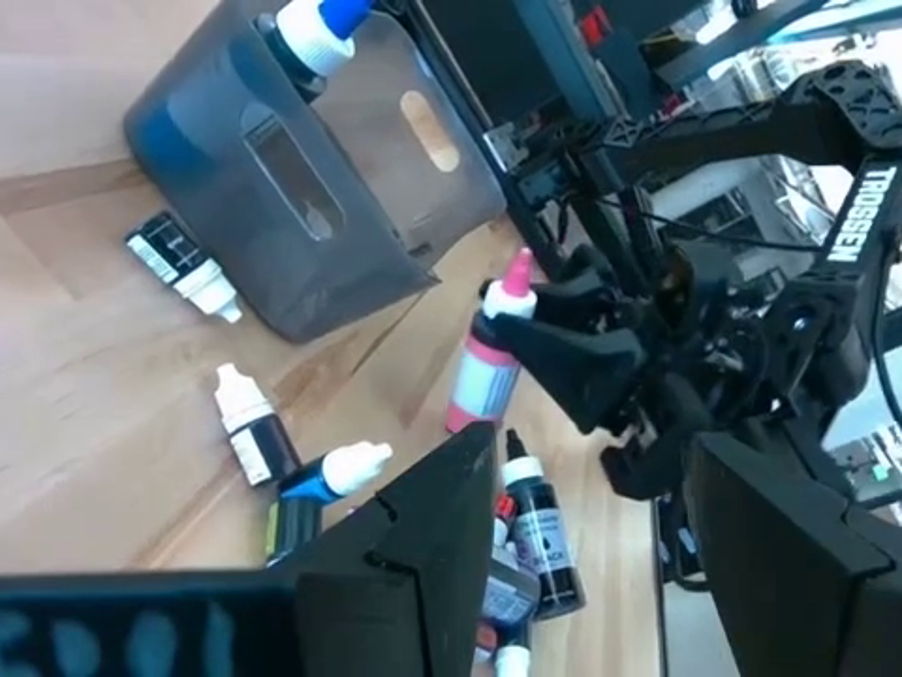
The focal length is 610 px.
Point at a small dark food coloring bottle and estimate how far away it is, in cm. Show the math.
Pixel: (538, 533)
Edge pixels: (510, 431), (561, 614)
Apparent span = √((561 − 510)² + (614 − 431)²) = 190 px
Physical span ≈ 9.6 cm
Distance from the camera = focal length × physical span ÷ apparent span = 610 × 9.6 ÷ 190 = 30.8 cm
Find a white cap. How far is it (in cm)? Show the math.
Pixel: (354, 463)
Edge pixels: (325, 482), (388, 444)
Apparent span = √((388 − 325)² + (482 − 444)²) = 74 px
Physical span ≈ 2.3 cm
Distance from the camera = focal length × physical span ÷ apparent span = 610 × 2.3 ÷ 74 = 19.0 cm
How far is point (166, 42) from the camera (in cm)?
25.2
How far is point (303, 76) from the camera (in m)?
0.199
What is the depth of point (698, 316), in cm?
28.1
